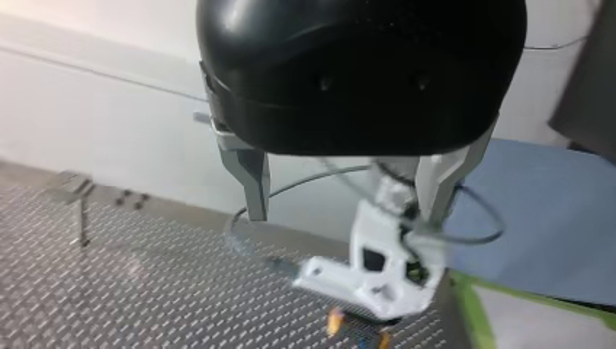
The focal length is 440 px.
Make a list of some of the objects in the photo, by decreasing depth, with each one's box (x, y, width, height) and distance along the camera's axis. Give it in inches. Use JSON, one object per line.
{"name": "dark gray panel", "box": [551, 0, 65, 161], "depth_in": 46.6}
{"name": "blue panel", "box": [446, 140, 170, 165], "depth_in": 38.5}
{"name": "gray metal bracket", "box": [45, 172, 49, 75], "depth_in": 20.2}

